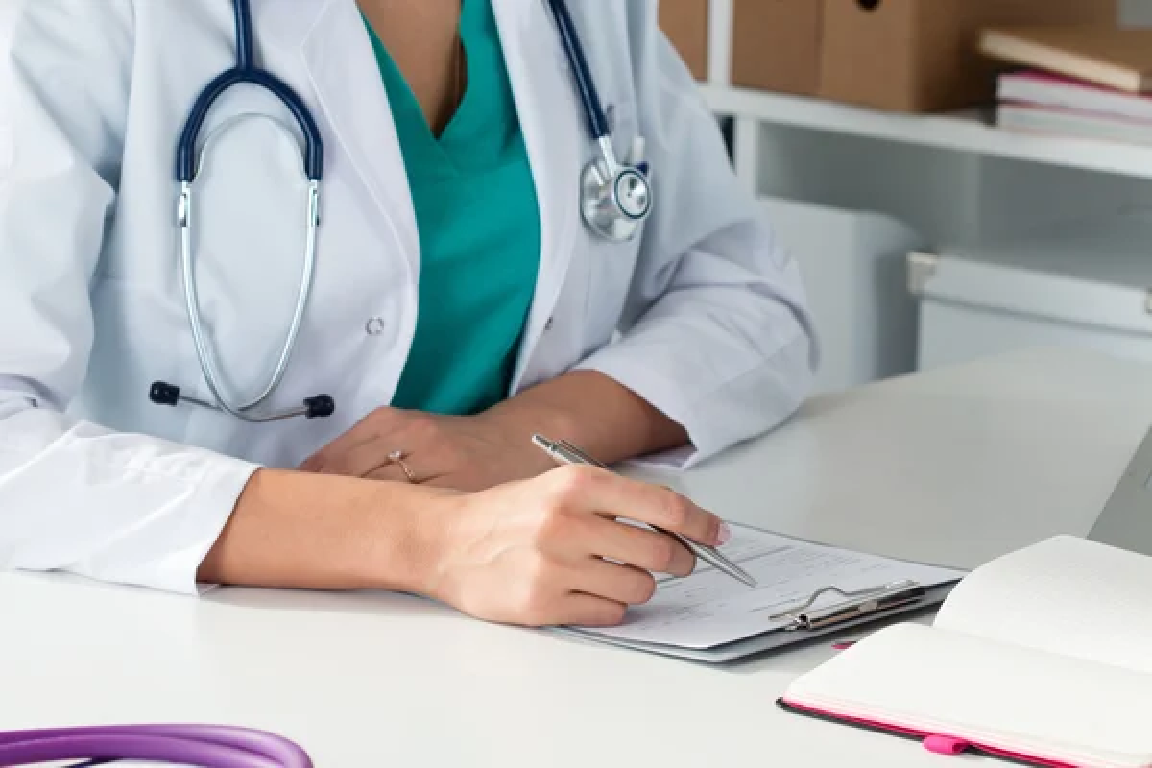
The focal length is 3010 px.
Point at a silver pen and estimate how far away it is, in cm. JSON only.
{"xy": [692, 546], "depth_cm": 147.2}
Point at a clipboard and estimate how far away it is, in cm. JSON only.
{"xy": [803, 617], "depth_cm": 143.5}
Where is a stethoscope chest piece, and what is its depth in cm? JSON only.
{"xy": [615, 198], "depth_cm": 182.0}
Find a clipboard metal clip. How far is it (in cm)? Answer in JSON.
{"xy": [851, 605], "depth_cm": 145.3}
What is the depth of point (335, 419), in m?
1.739
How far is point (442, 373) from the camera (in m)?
1.801
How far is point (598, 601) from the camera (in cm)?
145.0
